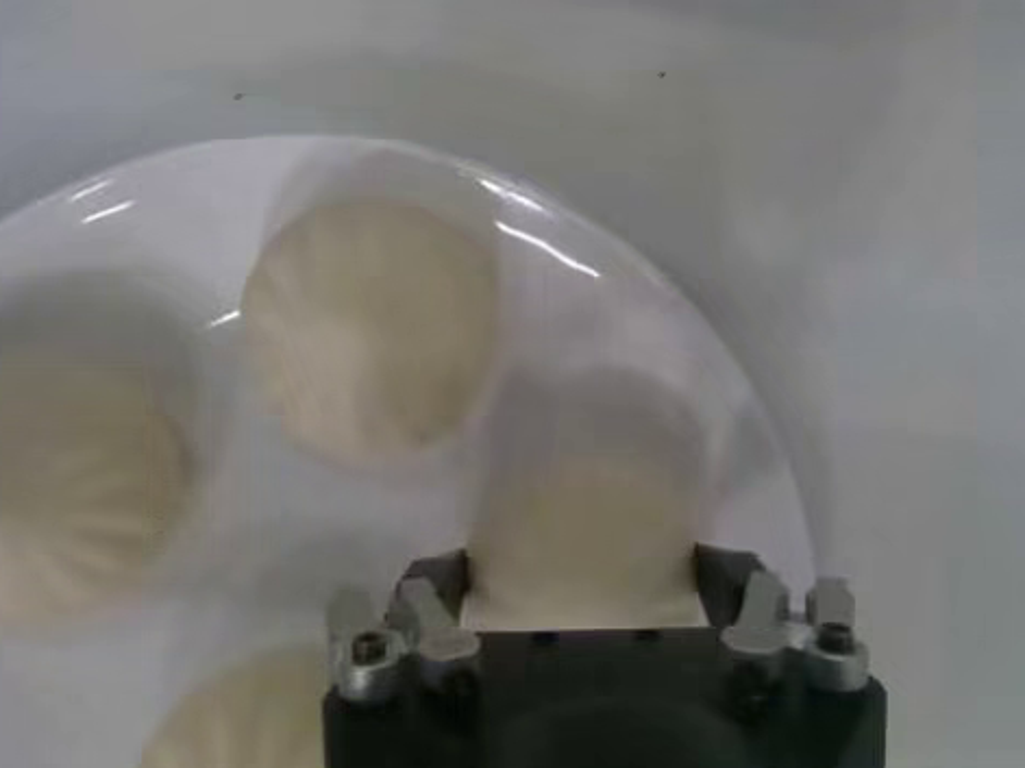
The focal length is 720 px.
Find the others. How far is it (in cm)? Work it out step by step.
Position in the image: (373, 327)
Opposite edges: (369, 196), (369, 460)
Apparent span = 460 - 196 = 264 px
Real span ~ 8.3 cm
Distance = focal length * real span / apparent span = 720 * 8.3 / 264 = 22.6 cm
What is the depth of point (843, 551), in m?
0.267
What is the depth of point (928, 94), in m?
0.286
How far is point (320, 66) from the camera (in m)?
0.254
